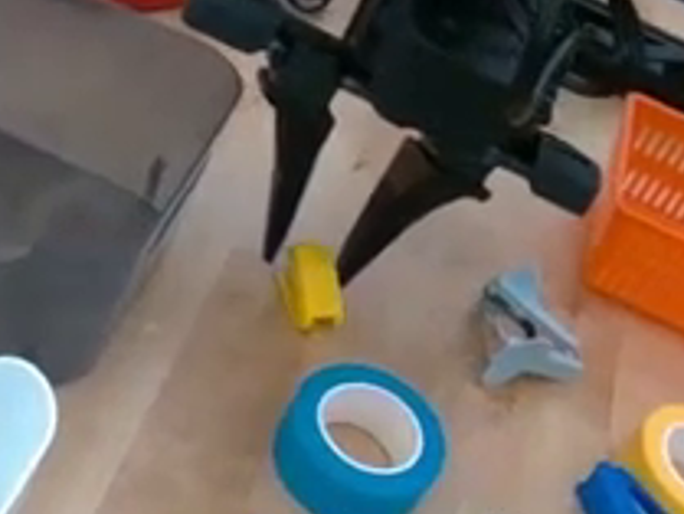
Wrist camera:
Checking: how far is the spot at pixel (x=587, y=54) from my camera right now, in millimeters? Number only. 691
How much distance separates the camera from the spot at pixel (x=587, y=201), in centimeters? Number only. 44.4
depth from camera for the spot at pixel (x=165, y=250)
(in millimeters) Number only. 456
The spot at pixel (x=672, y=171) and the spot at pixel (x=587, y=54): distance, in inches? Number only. 4.9
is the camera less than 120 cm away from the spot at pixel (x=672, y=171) yes
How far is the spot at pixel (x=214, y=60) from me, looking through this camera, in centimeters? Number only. 43.0
